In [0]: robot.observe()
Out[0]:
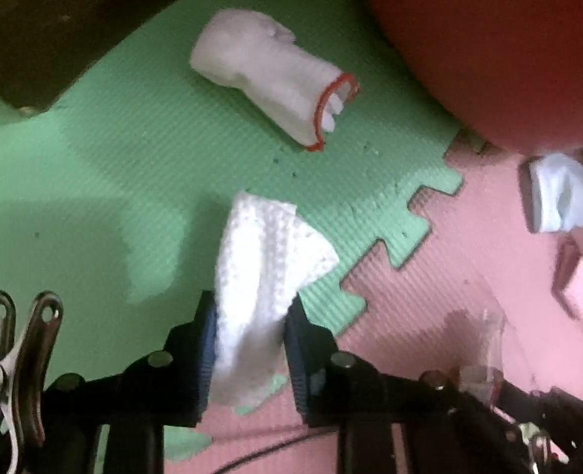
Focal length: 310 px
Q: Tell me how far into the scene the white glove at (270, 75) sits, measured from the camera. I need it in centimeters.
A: approx. 11.0 cm
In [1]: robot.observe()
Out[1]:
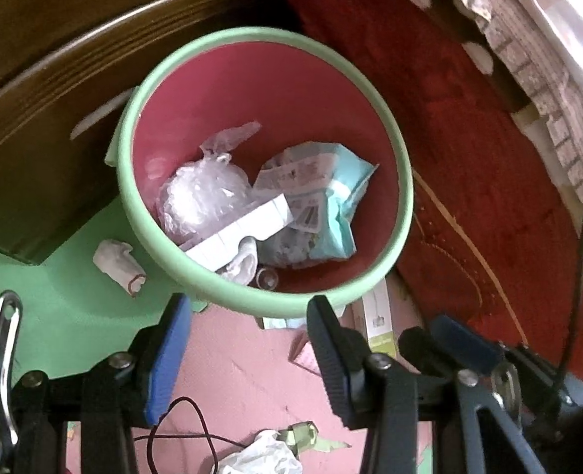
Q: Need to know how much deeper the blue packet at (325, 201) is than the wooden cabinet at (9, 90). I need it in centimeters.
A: approx. 15.5 cm
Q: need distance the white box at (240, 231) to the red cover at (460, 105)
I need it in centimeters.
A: approx. 24.1 cm
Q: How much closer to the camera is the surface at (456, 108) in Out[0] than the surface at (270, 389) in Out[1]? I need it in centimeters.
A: 27.8 cm
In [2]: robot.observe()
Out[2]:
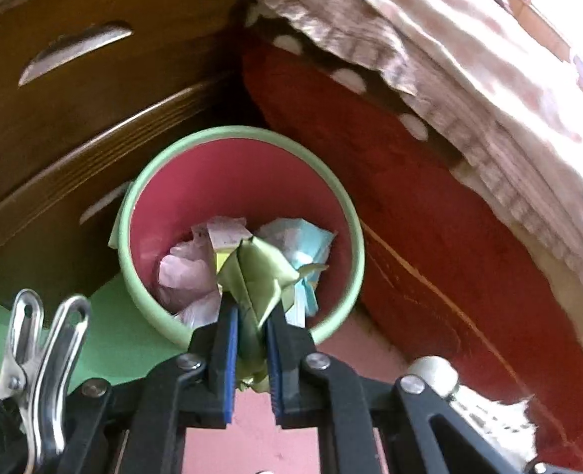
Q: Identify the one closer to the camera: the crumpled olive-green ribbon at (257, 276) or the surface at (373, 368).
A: the crumpled olive-green ribbon at (257, 276)
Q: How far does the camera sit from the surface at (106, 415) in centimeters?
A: approx. 5.7 cm
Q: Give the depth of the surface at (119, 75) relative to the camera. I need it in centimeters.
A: approx. 19.8 cm
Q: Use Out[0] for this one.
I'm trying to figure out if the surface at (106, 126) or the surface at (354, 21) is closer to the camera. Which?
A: the surface at (106, 126)
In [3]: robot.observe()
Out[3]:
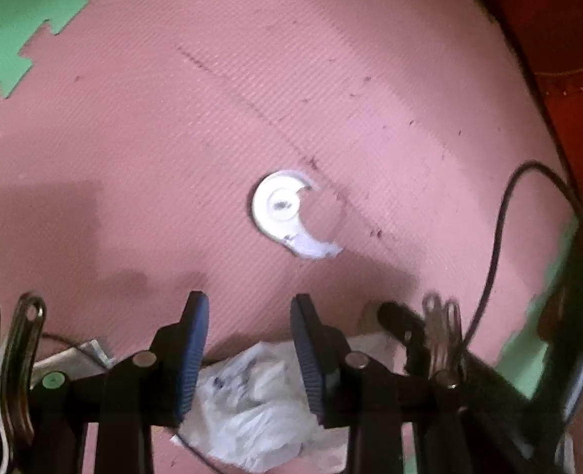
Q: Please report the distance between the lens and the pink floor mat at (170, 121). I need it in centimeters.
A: approx. 16.7 cm
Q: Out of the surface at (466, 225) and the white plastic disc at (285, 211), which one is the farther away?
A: the surface at (466, 225)
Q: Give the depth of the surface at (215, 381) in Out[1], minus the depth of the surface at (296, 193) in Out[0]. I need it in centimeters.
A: 24.5 cm
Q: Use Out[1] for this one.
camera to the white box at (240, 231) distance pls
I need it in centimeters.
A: approx. 27.9 cm
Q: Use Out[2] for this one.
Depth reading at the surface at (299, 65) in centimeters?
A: approx. 29.0 cm
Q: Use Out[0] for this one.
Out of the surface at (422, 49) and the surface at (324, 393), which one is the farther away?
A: the surface at (422, 49)
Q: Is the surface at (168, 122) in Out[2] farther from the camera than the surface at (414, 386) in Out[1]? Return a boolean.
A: true
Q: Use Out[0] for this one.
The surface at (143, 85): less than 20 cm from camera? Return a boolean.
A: true
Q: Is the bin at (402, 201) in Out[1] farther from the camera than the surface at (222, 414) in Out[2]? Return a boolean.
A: true
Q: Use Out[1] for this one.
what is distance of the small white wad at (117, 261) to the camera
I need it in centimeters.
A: approx. 35.0 cm
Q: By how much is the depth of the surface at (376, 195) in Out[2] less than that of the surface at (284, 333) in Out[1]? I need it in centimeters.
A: 8.3 cm
